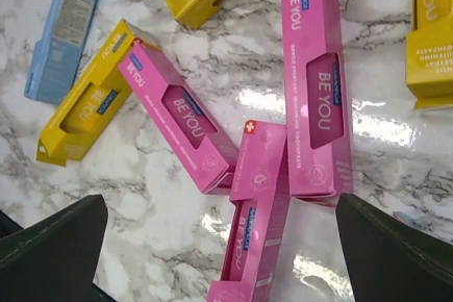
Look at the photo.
Horizontal alignment with the pink toothpaste carton seen at [315, 84] requires moving which way, left or right? -> Right.
Along the approach axis only, how far from the fingertips to the yellow carton seen at [443, 36]? -> Approx. 12.6 cm.
Operator check: the yellow carton seen at [443, 36] left or right of TCP? -> Right.
